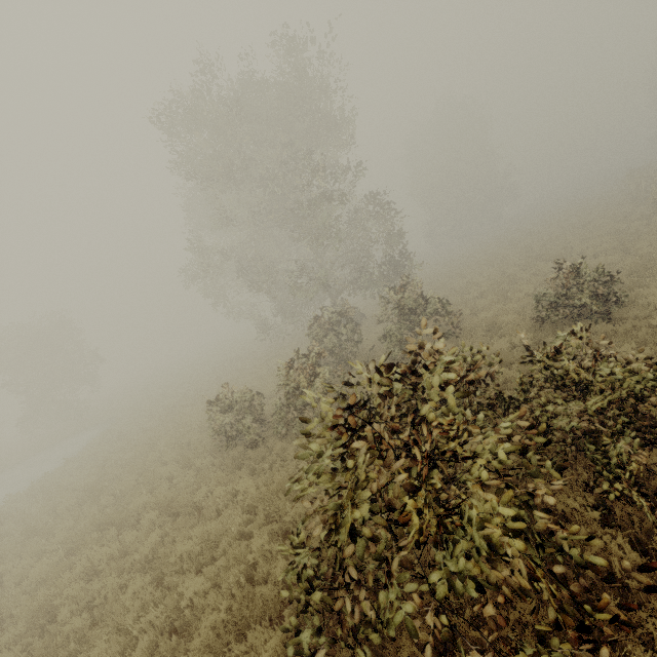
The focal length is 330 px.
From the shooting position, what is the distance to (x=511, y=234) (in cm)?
3195

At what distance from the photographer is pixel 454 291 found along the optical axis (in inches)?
770

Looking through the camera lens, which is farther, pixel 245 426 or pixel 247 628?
pixel 245 426

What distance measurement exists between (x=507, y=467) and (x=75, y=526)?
1352 cm

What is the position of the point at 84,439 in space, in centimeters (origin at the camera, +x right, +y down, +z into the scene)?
(-1955, 893, 2634)

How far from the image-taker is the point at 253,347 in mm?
32281

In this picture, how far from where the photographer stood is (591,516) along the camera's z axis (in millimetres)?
4316

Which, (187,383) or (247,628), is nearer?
(247,628)

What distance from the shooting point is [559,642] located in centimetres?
334

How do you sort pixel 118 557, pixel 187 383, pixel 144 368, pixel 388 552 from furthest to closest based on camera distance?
pixel 144 368, pixel 187 383, pixel 118 557, pixel 388 552

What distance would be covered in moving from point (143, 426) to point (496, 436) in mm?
22319

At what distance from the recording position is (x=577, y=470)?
5324mm

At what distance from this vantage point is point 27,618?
23.7 feet

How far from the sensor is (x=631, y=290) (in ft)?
33.2

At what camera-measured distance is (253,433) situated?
10859 mm

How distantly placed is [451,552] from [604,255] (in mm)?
15893

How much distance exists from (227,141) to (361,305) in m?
16.6

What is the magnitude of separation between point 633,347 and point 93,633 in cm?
1241

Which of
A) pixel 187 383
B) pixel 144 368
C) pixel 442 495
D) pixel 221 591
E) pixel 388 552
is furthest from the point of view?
pixel 144 368

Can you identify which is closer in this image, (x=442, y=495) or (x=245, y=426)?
(x=442, y=495)
